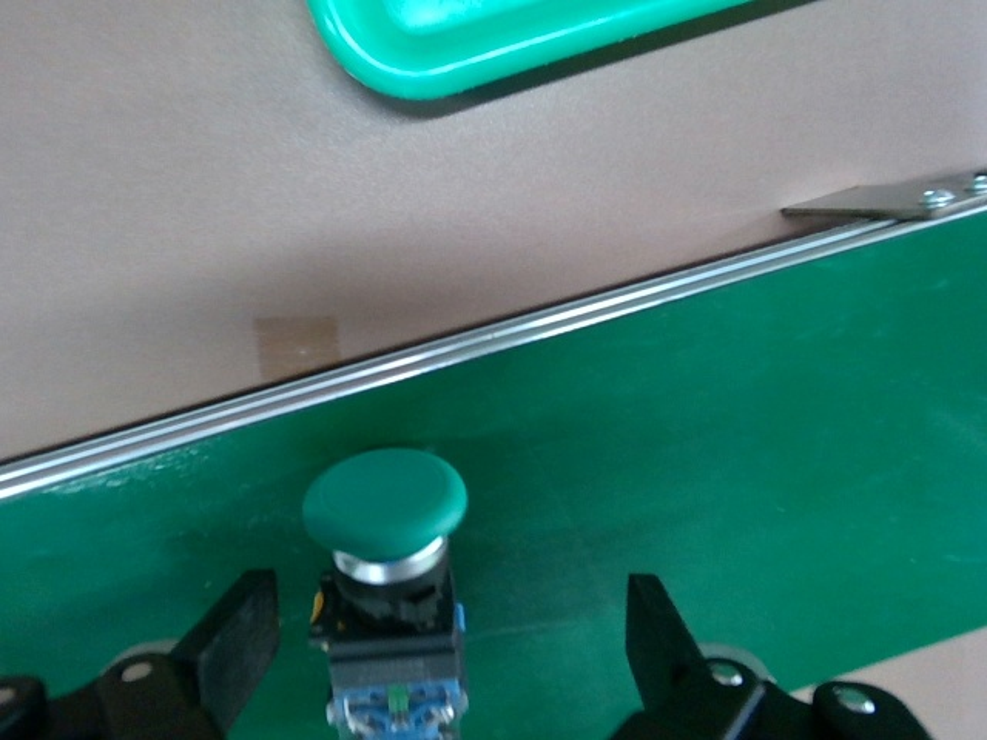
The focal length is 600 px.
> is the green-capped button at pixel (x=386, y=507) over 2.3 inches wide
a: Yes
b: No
b
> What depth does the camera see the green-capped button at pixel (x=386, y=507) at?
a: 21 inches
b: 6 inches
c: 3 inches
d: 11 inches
b
